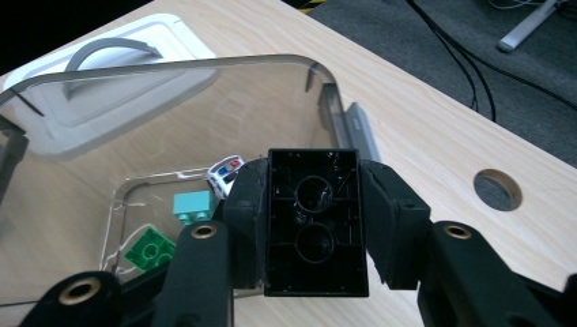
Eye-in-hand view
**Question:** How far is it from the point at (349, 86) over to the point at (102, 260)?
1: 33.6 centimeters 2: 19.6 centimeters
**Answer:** 1

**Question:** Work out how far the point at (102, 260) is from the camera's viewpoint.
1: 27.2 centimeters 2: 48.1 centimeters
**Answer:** 1

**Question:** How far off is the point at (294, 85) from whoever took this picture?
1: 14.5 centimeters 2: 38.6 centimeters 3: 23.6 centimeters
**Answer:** 3

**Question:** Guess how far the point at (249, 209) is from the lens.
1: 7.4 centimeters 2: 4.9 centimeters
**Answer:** 1

